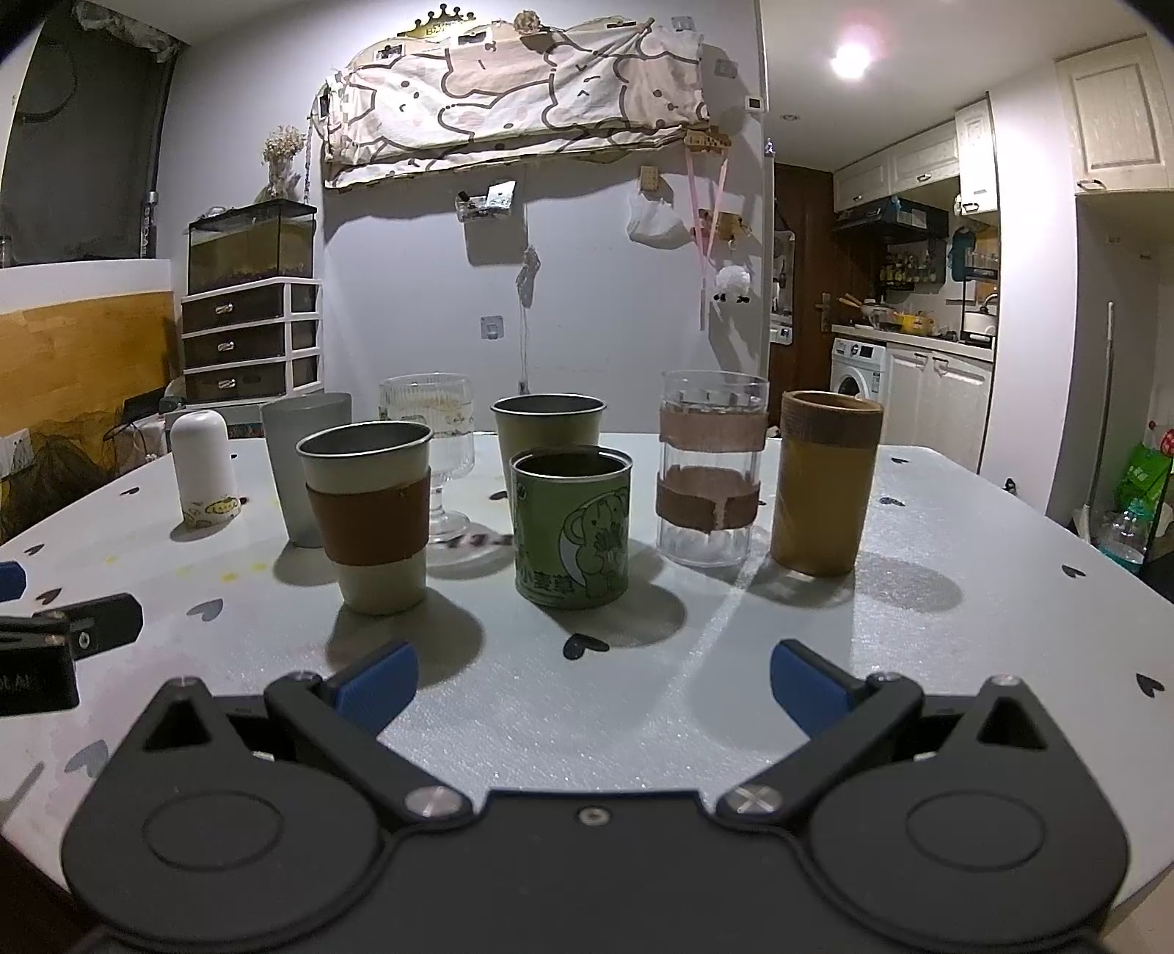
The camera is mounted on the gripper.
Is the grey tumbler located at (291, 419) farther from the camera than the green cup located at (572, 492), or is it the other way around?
The grey tumbler is further away.
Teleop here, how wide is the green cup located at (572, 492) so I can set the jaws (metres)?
Somewhere near 0.068 m.
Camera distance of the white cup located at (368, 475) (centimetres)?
Its depth is about 26.8 cm.
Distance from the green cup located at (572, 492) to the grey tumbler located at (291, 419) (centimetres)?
roughly 22.1 cm
